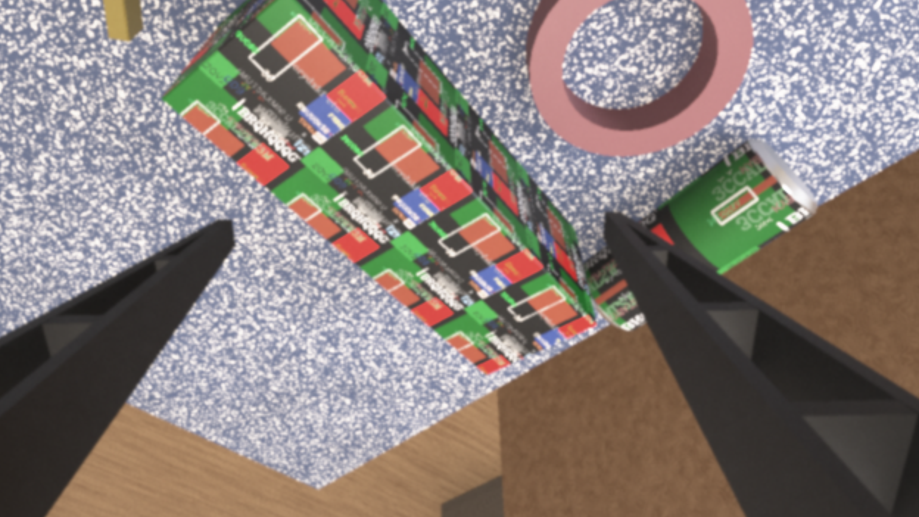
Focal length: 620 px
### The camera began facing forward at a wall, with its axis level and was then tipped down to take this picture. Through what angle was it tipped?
Roughly 47 deg.

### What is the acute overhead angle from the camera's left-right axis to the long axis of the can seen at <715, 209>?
Roughly 50 deg.

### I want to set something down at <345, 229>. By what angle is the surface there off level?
Roughly 0 deg.

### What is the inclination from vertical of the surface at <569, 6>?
Roughly 90 deg.

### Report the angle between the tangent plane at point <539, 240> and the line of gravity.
Roughly 0 deg.

